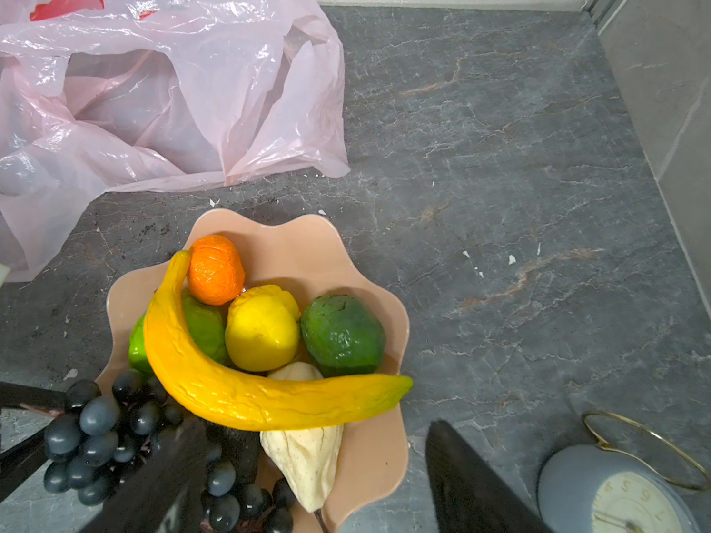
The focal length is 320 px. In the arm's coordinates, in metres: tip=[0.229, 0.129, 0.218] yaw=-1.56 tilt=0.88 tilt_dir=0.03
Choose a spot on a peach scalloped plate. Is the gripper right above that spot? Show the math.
Peach scalloped plate: at (314, 247)
Going straight down, the gripper lands at: (317, 417)
Error right in the picture ~ -0.003 m
Error up in the picture ~ 0.129 m
Picture right, in the arm's axes = (cos(yaw), sin(yaw)) = (cos(-1.56), sin(-1.56)) = (0.011, -1.000)
Picture up, in the arm's axes = (-sin(yaw), cos(yaw)) = (1.000, 0.011)
Move = error right * picture right + error up * picture up = -0.003 * (0.011, -1.000) + 0.129 * (1.000, 0.011) = (0.129, 0.004) m
Target = tip + move = (0.229, 0.129) + (0.129, 0.004) = (0.358, 0.133) m
Distance to move = sqrt(0.129**2 + 0.004**2) = 0.129 m
Lined up (within 0.02 m)? 0.129 >= 0.02, so no
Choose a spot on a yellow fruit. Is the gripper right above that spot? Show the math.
Yellow fruit: at (261, 328)
Going straight down, the gripper lands at: (317, 417)
Error right in the picture ~ -0.043 m
Error up in the picture ~ 0.056 m
Picture right, in the arm's axes = (cos(yaw), sin(yaw)) = (cos(-1.56), sin(-1.56)) = (0.011, -1.000)
Picture up, in the arm's axes = (-sin(yaw), cos(yaw)) = (1.000, 0.011)
Move = error right * picture right + error up * picture up = -0.043 * (0.011, -1.000) + 0.056 * (1.000, 0.011) = (0.056, 0.044) m
Target = tip + move = (0.229, 0.129) + (0.056, 0.044) = (0.285, 0.173) m
Distance to move = sqrt(0.056**2 + 0.044**2) = 0.071 m
Lined up (within 0.02 m)? 0.071 >= 0.02, so no
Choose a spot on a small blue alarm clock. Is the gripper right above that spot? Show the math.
Small blue alarm clock: at (612, 494)
Going straight down, the gripper lands at: (317, 417)
Error right in the picture ~ 0.203 m
Error up in the picture ~ -0.048 m
Picture right, in the arm's axes = (cos(yaw), sin(yaw)) = (cos(-1.56), sin(-1.56)) = (0.011, -1.000)
Picture up, in the arm's axes = (-sin(yaw), cos(yaw)) = (1.000, 0.011)
Move = error right * picture right + error up * picture up = 0.203 * (0.011, -1.000) + (-0.048) * (1.000, 0.011) = (-0.046, -0.204) m
Target = tip + move = (0.229, 0.129) + (-0.046, -0.204) = (0.183, -0.075) m
Distance to move = sqrt((-0.046)**2 + (-0.204)**2) = 0.209 m
Lined up (within 0.02 m)? 0.209 >= 0.02, so no
